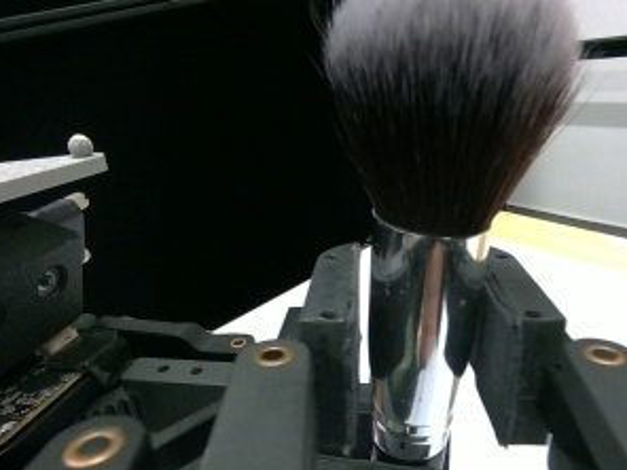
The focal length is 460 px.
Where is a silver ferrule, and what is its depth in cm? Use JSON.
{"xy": [428, 269], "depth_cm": 8.1}
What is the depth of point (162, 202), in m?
1.169
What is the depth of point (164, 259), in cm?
121.0
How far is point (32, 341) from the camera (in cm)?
12.1
